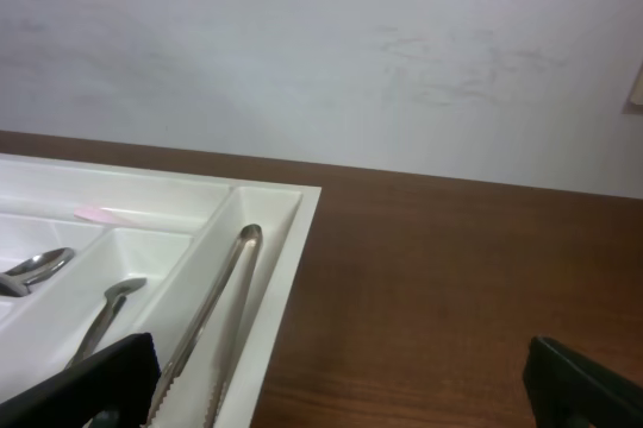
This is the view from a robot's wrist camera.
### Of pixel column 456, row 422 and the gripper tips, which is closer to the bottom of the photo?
Pixel column 456, row 422 is nearer the bottom of the photo than the gripper tips.

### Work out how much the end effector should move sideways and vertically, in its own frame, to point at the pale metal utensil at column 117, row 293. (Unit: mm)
The gripper should go 196 mm left and 135 mm down.

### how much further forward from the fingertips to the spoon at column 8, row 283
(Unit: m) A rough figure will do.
0.21 m from the fingertips.

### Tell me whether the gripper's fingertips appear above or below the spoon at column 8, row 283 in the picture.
The gripper's fingertips appear below the spoon at column 8, row 283 in the picture.

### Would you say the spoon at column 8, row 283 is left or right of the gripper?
left

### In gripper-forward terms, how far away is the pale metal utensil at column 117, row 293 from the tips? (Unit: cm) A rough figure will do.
That'd be 21 cm.

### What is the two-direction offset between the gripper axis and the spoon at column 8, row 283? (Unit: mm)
The alignment correction needed for the spoon at column 8, row 283 in the tool frame is 291 mm left and 126 mm down.

